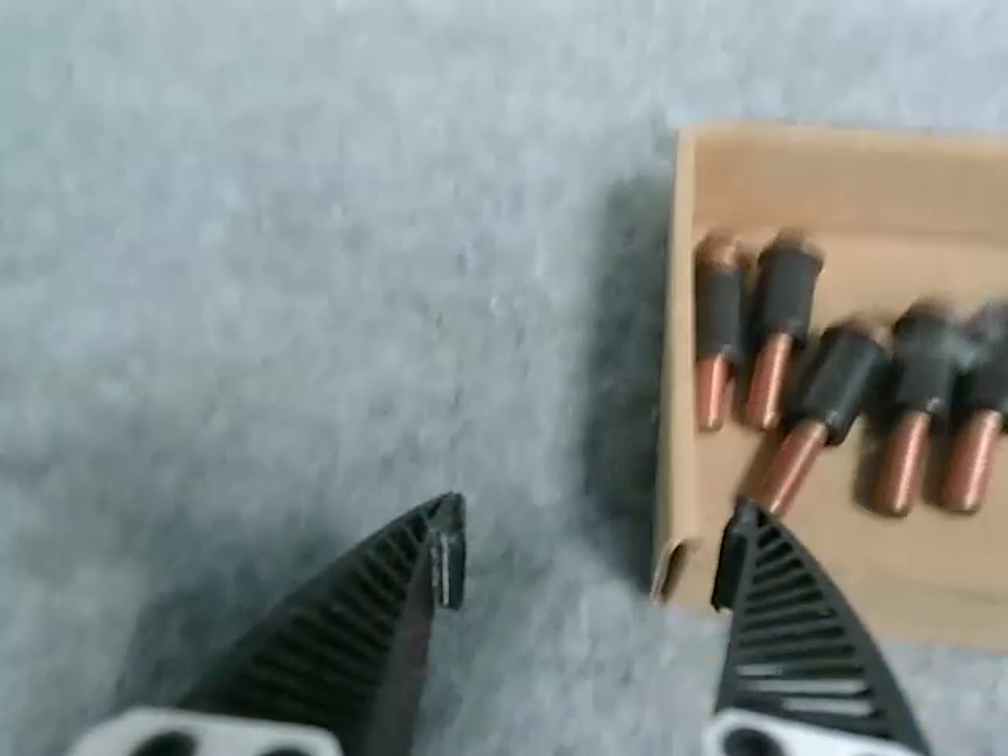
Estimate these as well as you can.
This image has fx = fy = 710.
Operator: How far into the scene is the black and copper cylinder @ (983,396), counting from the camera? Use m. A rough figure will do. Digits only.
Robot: 0.19
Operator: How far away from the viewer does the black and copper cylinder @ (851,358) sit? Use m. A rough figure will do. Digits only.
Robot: 0.20
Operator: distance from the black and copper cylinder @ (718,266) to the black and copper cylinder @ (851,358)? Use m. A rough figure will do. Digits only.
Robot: 0.05
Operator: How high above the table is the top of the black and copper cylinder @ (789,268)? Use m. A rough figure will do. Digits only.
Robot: 0.02
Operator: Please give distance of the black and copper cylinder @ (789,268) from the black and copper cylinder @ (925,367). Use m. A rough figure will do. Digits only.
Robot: 0.05
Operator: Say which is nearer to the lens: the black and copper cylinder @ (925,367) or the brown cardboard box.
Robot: black and copper cylinder
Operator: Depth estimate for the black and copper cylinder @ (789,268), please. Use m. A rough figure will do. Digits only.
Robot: 0.22
